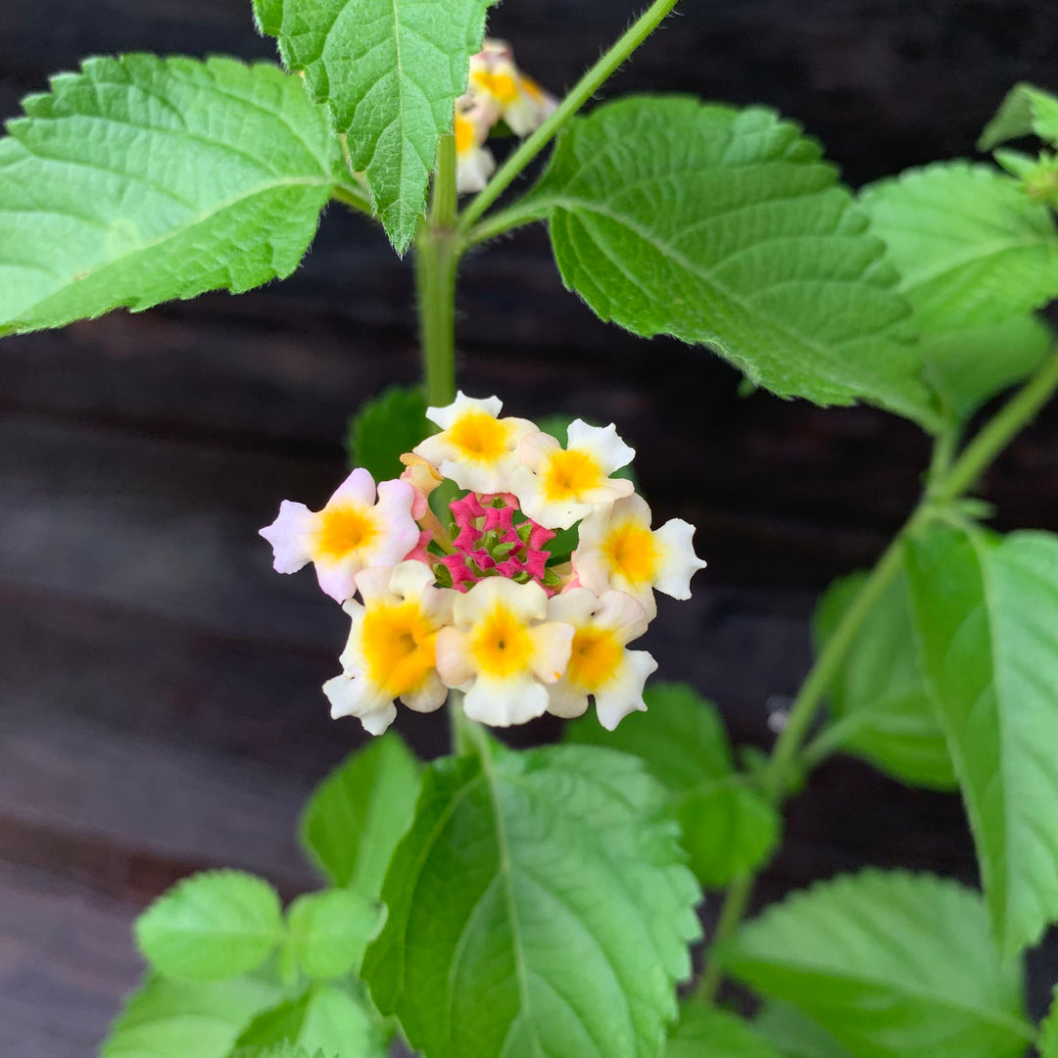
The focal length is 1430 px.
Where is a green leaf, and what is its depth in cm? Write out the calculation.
Pixel: (728, 249)
Edge pixels: (559, 137), (931, 410)
Size in the image = sqrt((931 - 559)^2 + (410 - 137)^2) = 461 px
Actual size ≈ 3.7 cm
Distance = focal length * actual size / size in the image = 1430 * 3.7 / 461 = 11.5 cm
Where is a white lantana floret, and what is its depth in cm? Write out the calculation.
Pixel: (392, 646)
Edge pixels: (368, 730), (414, 560)
Size in the image = sqrt((414 - 368)^2 + (730 - 560)^2) = 176 px
Actual size ≈ 1.2 cm
Distance = focal length * actual size / size in the image = 1430 * 1.2 / 176 = 9.8 cm
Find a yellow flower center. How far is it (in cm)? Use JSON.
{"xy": [398, 647], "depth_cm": 9.6}
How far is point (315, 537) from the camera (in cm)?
9.8
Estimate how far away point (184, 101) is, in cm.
10.9
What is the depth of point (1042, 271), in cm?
12.3
